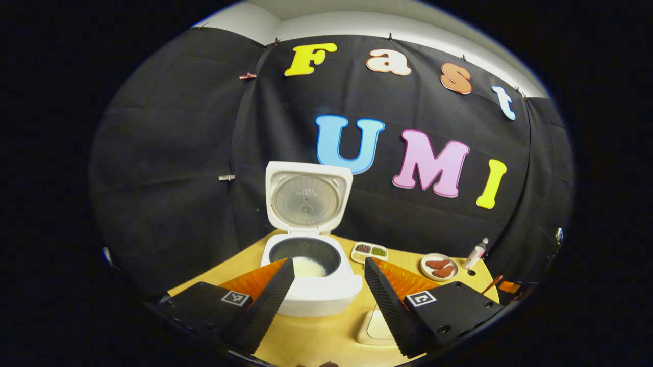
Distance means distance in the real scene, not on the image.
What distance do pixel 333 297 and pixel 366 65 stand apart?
3.468 feet

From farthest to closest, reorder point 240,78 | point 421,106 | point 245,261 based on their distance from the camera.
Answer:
point 240,78, point 421,106, point 245,261

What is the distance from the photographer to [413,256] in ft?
2.096

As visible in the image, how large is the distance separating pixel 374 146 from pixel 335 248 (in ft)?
1.752

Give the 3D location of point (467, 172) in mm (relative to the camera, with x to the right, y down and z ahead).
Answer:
(682, -81, 584)

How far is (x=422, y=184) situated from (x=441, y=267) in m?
0.459

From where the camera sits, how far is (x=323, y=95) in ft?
2.346

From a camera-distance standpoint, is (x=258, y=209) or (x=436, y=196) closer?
(x=436, y=196)

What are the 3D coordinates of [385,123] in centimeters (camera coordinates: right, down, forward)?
(26.9, -33.6, 67.6)

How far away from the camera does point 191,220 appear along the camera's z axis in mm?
646

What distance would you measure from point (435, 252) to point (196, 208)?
4.423 ft

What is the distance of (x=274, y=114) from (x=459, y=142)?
3.191 feet

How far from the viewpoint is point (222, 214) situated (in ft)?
2.789

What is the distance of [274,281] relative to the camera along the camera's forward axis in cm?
9.8

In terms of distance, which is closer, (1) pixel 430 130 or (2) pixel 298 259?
(2) pixel 298 259

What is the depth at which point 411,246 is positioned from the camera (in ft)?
2.401

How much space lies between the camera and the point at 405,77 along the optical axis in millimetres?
579

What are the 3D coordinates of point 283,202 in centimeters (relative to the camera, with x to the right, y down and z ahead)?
(-13.1, 5.3, 46.7)

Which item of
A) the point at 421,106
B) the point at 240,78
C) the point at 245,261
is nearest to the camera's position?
the point at 245,261

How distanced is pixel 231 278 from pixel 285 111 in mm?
911

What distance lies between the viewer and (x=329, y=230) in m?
0.535

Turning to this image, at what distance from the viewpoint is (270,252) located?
0.399 meters

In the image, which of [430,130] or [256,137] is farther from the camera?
[256,137]
